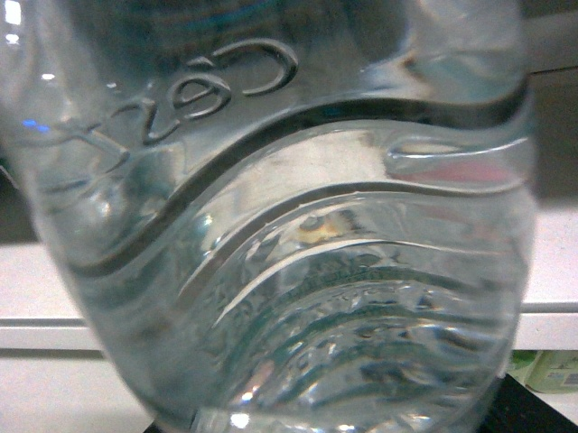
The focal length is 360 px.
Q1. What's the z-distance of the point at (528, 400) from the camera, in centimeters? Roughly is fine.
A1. About 7 cm.

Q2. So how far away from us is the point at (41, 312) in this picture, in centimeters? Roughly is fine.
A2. Approximately 36 cm.

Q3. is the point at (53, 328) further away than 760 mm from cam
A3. No.

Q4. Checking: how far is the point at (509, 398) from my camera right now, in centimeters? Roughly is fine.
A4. Approximately 7 cm.

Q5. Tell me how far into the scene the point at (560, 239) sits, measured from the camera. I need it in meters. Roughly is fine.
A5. Roughly 0.29 m.

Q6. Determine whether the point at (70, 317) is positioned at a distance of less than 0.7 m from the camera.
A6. Yes.

